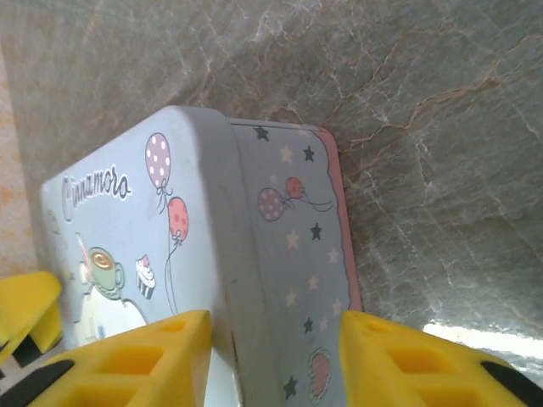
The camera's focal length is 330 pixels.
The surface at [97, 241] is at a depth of 6 in.
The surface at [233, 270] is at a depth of 4 in.
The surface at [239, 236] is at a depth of 4 in.
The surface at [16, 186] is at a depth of 24 in.
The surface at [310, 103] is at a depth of 6 in.
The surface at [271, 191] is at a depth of 4 in.
